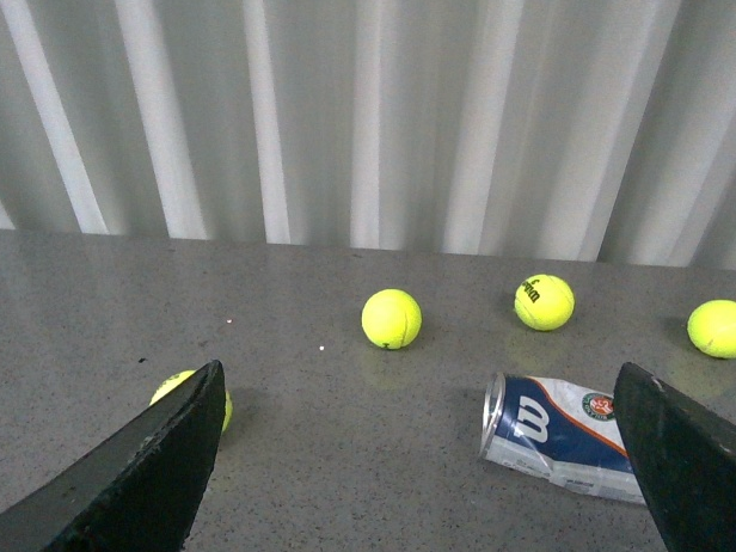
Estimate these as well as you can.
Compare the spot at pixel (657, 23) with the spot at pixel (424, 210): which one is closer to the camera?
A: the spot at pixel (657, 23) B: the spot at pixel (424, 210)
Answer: A
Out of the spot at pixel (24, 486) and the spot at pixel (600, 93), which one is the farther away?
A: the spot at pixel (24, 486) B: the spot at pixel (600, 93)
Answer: B
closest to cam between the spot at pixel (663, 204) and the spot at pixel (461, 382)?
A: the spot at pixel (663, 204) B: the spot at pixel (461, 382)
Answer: B
